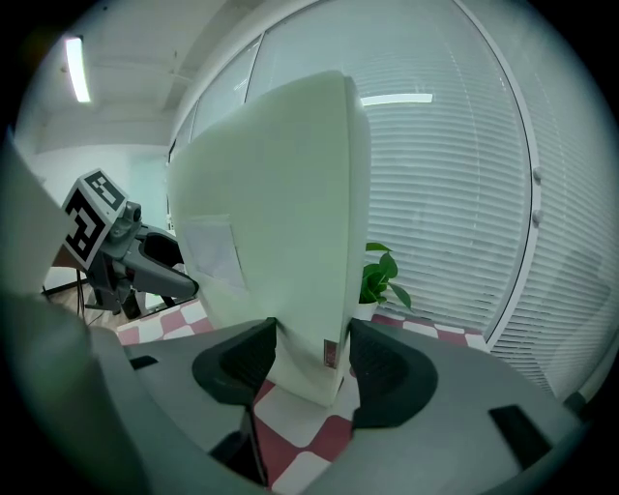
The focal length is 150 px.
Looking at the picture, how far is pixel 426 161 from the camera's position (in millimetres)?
279

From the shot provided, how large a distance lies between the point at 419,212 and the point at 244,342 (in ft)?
1.376

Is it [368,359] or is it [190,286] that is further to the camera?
[190,286]

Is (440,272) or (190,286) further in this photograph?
(440,272)

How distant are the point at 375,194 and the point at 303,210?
0.372m

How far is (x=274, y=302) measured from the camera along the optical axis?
0.096 m

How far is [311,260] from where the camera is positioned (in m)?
0.074

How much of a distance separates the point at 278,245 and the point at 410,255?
388mm

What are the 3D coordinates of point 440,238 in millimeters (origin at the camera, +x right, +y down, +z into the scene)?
(322, -20, 295)

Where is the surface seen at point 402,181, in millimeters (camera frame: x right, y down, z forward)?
(236, -168, 322)

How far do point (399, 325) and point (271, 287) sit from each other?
1.275 ft

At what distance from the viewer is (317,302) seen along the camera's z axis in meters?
0.081

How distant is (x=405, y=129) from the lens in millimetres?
282

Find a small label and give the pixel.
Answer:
(331, 353)

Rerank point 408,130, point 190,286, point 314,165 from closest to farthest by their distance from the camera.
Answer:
point 314,165, point 190,286, point 408,130

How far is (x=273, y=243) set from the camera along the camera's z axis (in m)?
0.081

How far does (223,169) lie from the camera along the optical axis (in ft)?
0.274

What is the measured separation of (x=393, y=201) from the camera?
34.7 centimetres
